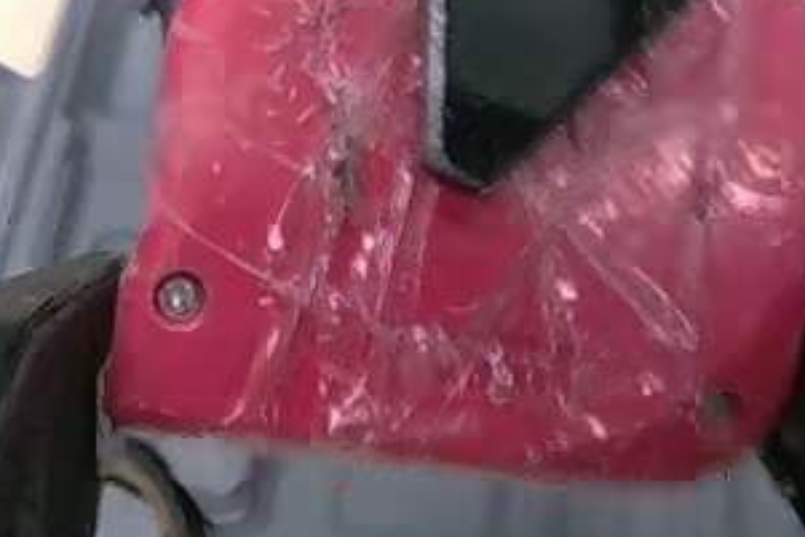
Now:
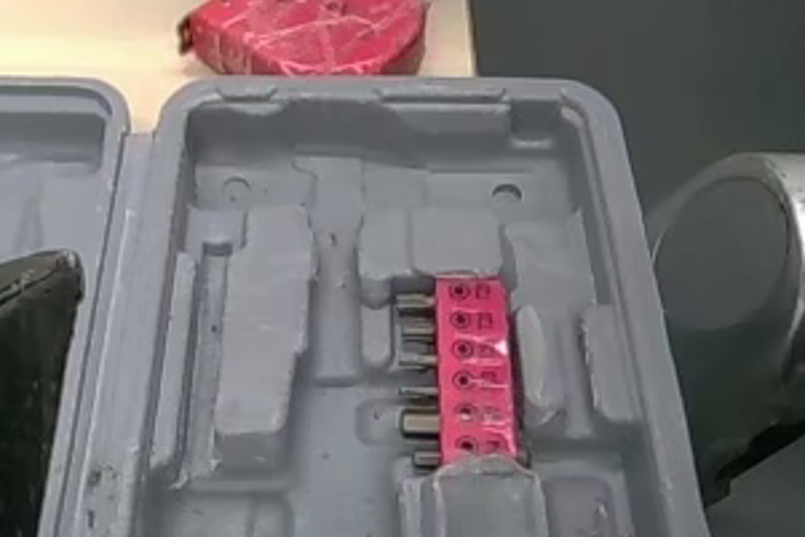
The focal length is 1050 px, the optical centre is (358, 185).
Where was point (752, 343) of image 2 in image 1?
out of view
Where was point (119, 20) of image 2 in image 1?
out of view
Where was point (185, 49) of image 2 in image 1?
out of view
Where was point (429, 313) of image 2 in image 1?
out of view
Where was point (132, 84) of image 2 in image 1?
out of view
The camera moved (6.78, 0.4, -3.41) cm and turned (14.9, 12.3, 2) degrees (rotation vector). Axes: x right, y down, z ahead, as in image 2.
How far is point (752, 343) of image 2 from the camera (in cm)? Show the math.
Same point in image 1: out of view, so can't triangulate
Depth by eye ~ 33.7 cm
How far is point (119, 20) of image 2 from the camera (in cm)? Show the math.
Same point in image 1: out of view, so can't triangulate
Depth by eye ~ 32.2 cm
